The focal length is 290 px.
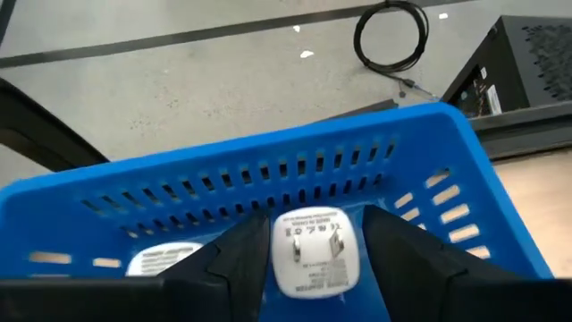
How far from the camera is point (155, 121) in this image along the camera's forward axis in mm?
1149

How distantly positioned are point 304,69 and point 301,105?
0.186 m

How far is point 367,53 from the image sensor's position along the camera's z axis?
1.279 metres

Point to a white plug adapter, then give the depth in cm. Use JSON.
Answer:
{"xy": [307, 250], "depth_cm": 10.0}

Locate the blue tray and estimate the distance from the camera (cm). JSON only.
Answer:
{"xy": [267, 161], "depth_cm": 10.1}

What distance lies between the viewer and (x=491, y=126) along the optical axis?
0.138 meters

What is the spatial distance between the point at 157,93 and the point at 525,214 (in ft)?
4.248

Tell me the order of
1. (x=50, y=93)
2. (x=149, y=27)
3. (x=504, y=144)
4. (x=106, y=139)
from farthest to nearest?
1. (x=149, y=27)
2. (x=50, y=93)
3. (x=106, y=139)
4. (x=504, y=144)

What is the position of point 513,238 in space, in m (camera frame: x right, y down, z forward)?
(0.065, 0.021, 0.082)

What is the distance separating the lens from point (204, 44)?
51.87 inches

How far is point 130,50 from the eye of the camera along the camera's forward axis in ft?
4.285

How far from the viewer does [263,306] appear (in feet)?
0.401

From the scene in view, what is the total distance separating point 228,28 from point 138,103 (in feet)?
1.788

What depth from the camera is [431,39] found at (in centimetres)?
130.7

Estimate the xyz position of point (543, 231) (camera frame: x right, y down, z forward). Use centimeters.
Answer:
(12.0, 3.2, 13.5)

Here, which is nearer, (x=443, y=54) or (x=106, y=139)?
(x=106, y=139)

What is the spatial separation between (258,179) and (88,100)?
4.544 feet

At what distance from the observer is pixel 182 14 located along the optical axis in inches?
55.21

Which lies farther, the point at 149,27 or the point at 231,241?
the point at 149,27
